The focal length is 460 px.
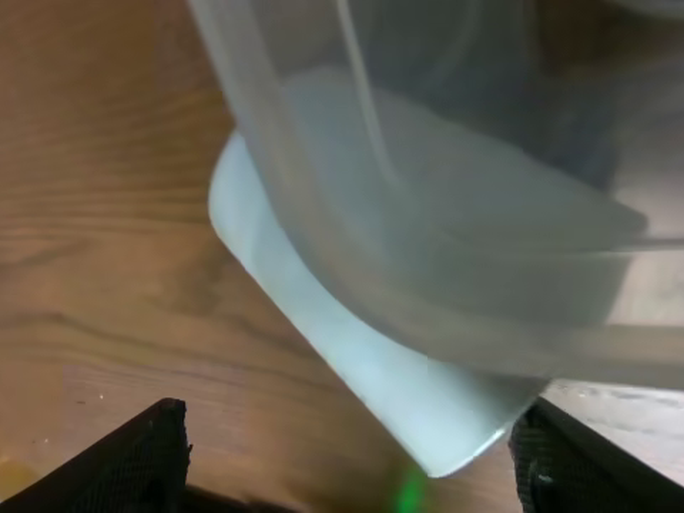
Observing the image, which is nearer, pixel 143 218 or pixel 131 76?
pixel 131 76

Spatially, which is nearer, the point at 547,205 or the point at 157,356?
the point at 547,205

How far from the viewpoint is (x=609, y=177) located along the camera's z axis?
0.397 ft

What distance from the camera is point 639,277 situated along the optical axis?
0.424 feet

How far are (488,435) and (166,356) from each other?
226 millimetres

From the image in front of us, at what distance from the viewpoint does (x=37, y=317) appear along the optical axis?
0.328 m

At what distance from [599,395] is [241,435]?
0.647 feet

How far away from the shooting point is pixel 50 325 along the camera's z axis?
32.4cm

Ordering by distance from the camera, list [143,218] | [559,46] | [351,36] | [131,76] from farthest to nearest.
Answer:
[143,218] > [131,76] > [351,36] > [559,46]

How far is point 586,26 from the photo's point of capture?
0.108 m

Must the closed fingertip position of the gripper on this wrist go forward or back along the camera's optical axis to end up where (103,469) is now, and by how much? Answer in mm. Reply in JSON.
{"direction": "back", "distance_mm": 28}

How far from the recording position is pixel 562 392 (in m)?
0.158

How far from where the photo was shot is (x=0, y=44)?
0.208 m

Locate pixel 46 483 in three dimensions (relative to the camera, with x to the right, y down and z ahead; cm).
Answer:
(-4.1, 3.1, 6.3)

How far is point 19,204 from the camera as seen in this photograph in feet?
0.876

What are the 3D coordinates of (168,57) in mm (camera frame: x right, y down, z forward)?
(-63, -73, 168)

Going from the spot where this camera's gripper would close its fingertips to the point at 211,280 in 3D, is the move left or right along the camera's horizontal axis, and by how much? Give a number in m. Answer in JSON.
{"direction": "left", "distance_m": 0.060}

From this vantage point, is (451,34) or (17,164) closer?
(451,34)

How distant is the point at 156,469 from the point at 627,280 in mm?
128

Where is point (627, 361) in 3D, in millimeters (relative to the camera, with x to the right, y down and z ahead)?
(88, 32, 142)

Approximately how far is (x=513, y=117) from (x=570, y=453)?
0.089 meters

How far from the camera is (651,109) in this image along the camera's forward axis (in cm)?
11.0

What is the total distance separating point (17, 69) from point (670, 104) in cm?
25.4

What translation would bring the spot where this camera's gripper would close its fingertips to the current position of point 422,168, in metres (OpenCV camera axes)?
(0.026, -0.061, 0.048)

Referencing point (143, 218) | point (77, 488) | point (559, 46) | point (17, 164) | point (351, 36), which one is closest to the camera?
point (77, 488)

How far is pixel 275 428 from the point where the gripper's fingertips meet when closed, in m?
0.171

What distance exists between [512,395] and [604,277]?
0.066m
